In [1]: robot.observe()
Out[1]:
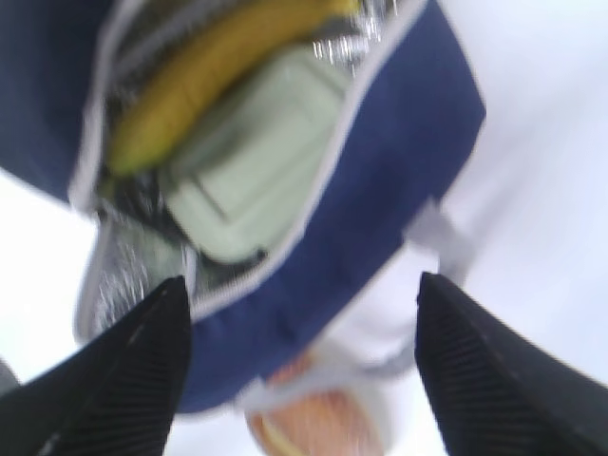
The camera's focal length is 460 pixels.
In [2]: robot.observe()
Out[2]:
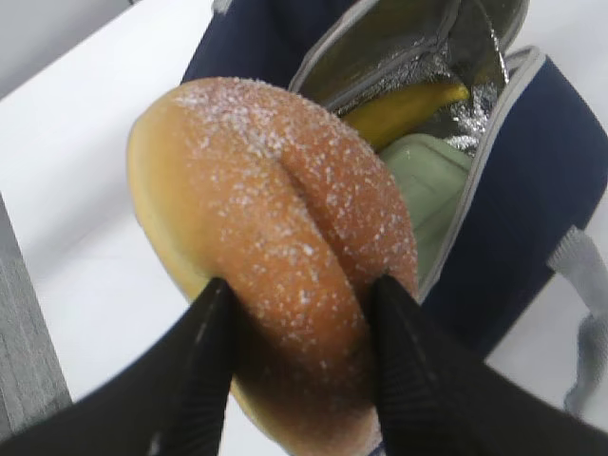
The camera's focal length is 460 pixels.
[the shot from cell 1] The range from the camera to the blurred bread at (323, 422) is 28.4 centimeters.
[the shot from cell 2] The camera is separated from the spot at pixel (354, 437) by 11.5 centimeters.
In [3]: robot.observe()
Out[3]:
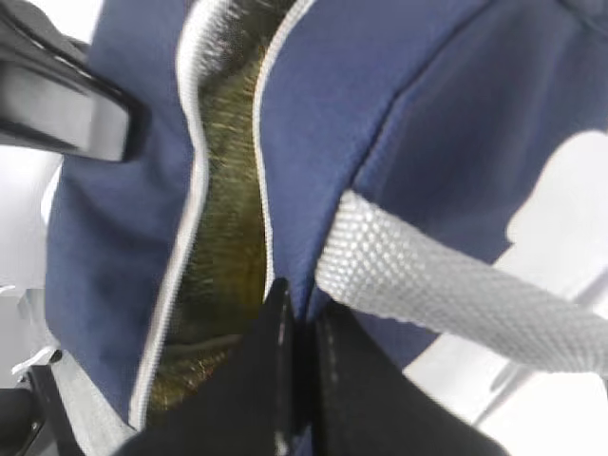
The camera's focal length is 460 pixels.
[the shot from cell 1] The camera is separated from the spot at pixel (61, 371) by 7.7 centimeters.
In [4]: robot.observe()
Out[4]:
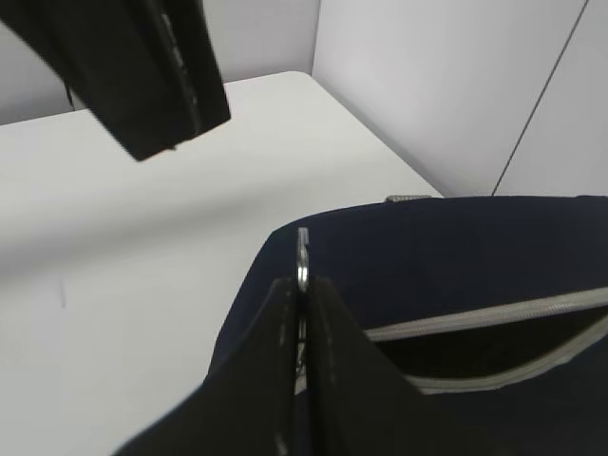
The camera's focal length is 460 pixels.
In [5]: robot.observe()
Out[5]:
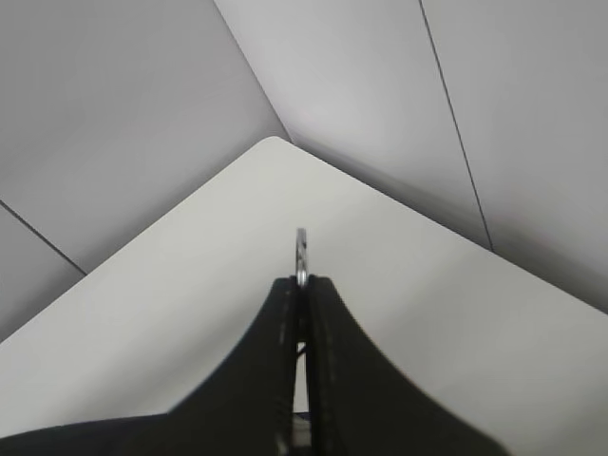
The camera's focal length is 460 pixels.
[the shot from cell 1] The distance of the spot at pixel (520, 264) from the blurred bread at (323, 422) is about 17.4 centimeters.
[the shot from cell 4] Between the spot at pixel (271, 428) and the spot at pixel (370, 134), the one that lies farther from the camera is the spot at pixel (370, 134).
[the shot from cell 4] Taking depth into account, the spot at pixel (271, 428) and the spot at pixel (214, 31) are 71.9 centimeters apart.
